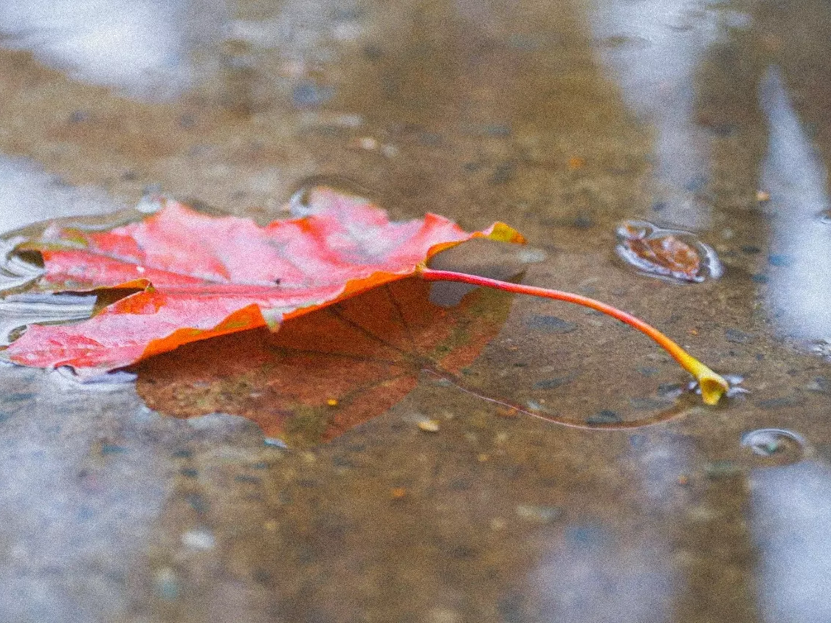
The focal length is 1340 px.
farther from camera (the point at <283, 91> vs the leaf stem at <675, 350>) - The point at <283, 91>.
deeper object, the point at <331, 90> vs the point at <136, 265> - The point at <331, 90>.
the point at <253, 457> range from camera - 0.235 m.
